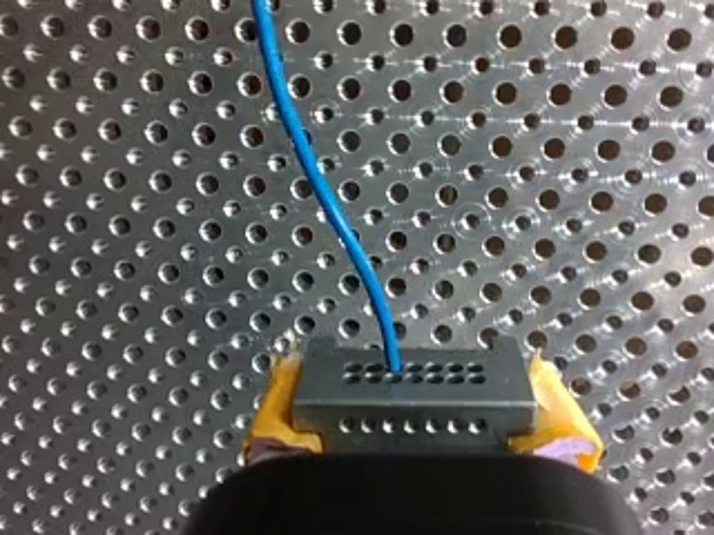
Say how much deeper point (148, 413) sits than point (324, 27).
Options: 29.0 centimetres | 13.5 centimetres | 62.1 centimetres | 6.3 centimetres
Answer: 6.3 centimetres
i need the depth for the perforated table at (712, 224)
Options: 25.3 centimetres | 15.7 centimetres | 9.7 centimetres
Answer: 25.3 centimetres
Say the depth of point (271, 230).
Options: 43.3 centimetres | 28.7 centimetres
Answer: 28.7 centimetres
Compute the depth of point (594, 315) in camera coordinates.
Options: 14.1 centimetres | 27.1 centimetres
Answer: 27.1 centimetres
